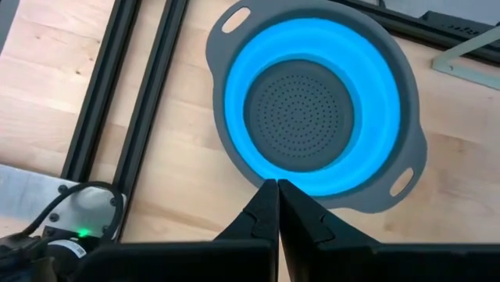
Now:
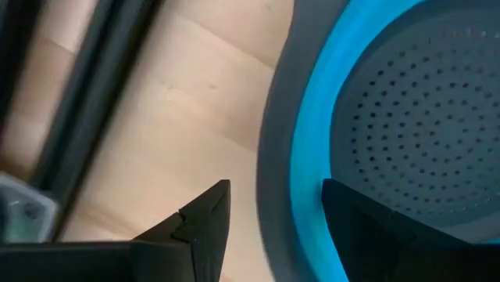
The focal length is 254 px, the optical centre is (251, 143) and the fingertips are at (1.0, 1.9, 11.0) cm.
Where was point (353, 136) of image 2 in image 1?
[259, 124]
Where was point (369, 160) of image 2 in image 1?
[269, 133]
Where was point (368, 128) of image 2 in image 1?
[264, 119]
